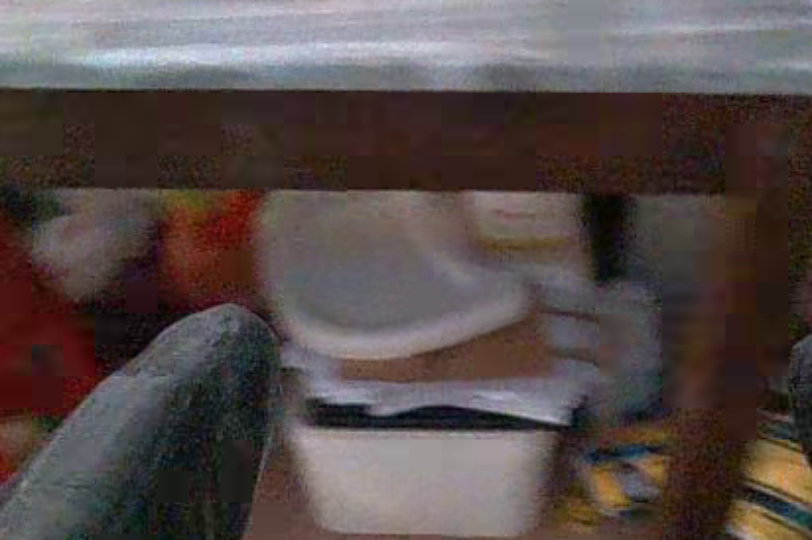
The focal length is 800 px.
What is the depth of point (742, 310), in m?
0.534
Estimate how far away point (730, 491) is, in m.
0.651
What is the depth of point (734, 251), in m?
0.515
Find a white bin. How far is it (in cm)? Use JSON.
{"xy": [444, 481], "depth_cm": 94.3}
